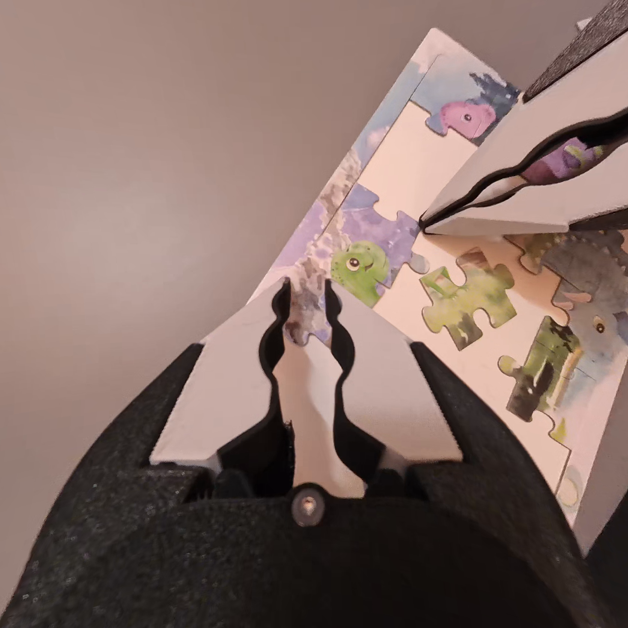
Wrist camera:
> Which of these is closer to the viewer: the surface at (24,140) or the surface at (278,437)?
the surface at (278,437)
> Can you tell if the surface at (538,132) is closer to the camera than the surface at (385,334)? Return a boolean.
false
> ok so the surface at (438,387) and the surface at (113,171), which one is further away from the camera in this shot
the surface at (113,171)
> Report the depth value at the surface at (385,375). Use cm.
roughly 8.3 cm
